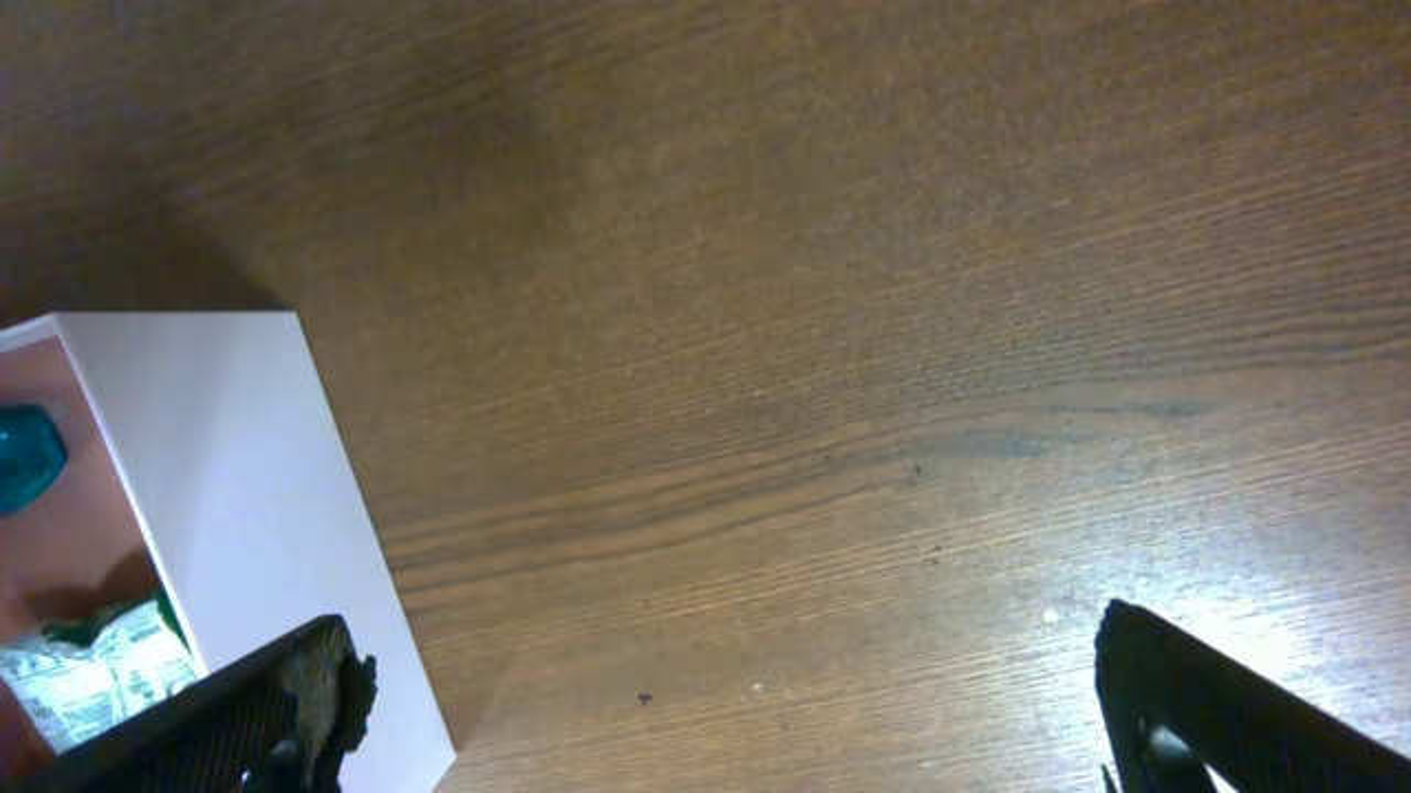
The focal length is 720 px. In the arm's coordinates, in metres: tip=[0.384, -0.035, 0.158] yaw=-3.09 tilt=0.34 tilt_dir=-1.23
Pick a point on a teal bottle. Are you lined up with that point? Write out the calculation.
Teal bottle: at (40, 439)
Spot straight below the gripper: (748, 444)
Error right in the picture ~ -0.280 m
Error up in the picture ~ -0.005 m
Picture right, in the arm's axes = (cos(yaw), sin(yaw)) = (cos(-3.09), sin(-3.09)) = (-0.999, -0.052)
Picture up, in the arm's axes = (-sin(yaw), cos(yaw)) = (0.052, -0.999)
Move = error right * picture right + error up * picture up = -0.280 * (-0.999, -0.052) + (-0.005) * (0.052, -0.999) = (0.279, 0.020) m
Target = tip + move = (0.384, -0.035) + (0.279, 0.020) = (0.663, -0.015) m
Distance to move = sqrt(0.279**2 + 0.020**2) = 0.280 m
Lined up (within 0.02 m)? 0.280 >= 0.02, so no
